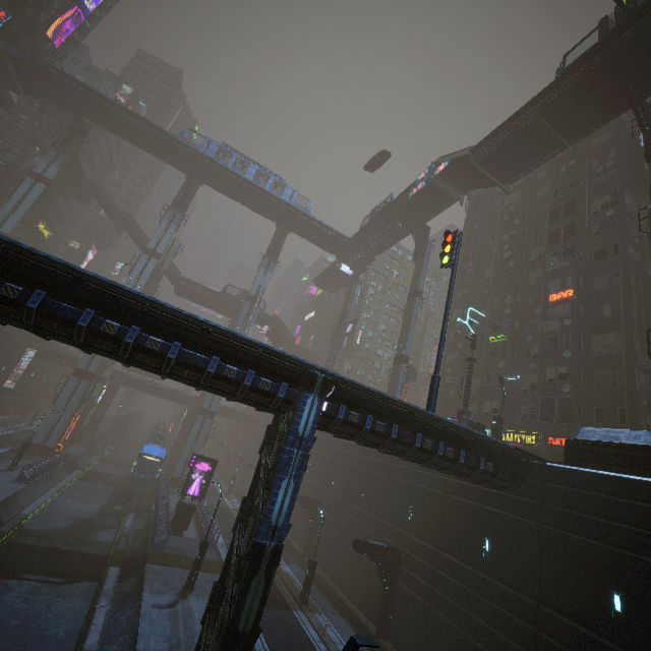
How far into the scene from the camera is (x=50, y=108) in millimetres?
45250

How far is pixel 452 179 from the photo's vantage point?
1474 inches

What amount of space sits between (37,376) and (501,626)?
247 feet

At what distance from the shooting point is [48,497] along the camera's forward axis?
87.6 feet

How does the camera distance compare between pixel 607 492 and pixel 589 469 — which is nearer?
pixel 607 492

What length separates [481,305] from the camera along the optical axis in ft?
133

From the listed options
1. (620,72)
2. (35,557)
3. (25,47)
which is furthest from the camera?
(25,47)

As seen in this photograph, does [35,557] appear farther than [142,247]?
No

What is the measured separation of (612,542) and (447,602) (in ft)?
30.8

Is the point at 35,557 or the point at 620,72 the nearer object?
the point at 35,557

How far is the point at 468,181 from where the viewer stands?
35.8 m

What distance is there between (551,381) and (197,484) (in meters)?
31.3

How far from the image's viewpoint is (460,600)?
1723cm

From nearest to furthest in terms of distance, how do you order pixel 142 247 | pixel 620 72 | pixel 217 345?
pixel 217 345 → pixel 620 72 → pixel 142 247

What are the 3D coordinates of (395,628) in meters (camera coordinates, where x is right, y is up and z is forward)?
(4.32, -18.77, 20.19)

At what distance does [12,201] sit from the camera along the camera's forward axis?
40.2 m

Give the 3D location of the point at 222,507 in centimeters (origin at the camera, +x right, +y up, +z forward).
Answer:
(-1246, -2191, 3928)

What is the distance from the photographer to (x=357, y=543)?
20.5 m

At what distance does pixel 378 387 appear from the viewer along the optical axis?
71062 mm

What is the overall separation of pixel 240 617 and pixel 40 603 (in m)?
13.2

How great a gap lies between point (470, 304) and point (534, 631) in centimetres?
3194

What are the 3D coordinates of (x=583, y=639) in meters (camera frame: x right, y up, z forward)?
(10.01, -12.19, 12.64)

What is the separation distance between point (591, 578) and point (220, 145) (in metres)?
56.6
